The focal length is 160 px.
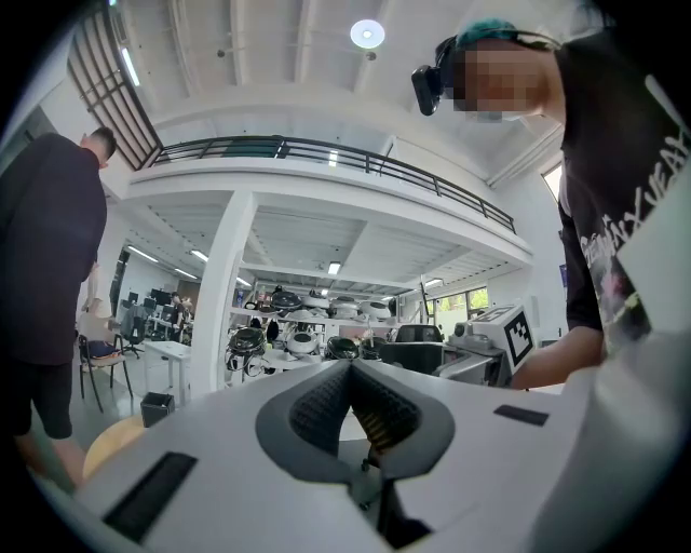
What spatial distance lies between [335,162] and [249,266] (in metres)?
1.82

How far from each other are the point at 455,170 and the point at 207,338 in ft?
18.03

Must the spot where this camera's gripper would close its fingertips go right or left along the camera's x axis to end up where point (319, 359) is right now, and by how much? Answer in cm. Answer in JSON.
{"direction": "left", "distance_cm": 27.4}

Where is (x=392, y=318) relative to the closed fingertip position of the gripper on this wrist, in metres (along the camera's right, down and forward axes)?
(0.459, 0.368, 1.477)

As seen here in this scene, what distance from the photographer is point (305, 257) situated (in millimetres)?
3791

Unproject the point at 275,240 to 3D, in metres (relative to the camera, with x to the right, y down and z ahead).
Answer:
(-1.421, -0.733, 3.106)

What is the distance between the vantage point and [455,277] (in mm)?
4453

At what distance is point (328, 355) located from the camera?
1615mm

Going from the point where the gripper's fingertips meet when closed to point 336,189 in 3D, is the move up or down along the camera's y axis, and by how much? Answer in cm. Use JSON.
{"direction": "up", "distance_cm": 104.7}

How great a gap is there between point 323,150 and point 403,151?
80.14 inches

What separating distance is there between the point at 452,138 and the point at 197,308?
526.6cm

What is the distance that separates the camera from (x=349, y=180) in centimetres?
172.3

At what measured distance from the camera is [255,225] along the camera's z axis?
2601 mm

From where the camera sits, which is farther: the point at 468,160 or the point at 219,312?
the point at 468,160

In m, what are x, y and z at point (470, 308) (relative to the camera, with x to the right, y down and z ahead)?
(3.887, 1.002, 4.356)

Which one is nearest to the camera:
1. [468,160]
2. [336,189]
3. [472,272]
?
[336,189]

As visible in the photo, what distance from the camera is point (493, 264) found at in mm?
3326

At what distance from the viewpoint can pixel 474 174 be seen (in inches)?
130.34

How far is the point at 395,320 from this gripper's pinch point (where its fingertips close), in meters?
1.59

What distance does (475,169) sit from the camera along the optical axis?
3157 millimetres

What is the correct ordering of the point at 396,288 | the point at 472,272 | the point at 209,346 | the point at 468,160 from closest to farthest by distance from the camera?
the point at 209,346 < the point at 396,288 < the point at 468,160 < the point at 472,272

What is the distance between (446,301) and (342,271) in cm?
422.9

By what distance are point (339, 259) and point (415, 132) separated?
3381 mm

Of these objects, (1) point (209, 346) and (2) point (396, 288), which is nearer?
(1) point (209, 346)

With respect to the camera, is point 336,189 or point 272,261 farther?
point 272,261

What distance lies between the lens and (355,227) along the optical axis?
256.8cm

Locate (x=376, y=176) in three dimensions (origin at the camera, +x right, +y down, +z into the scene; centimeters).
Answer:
(36.6, -122.1, 179.3)
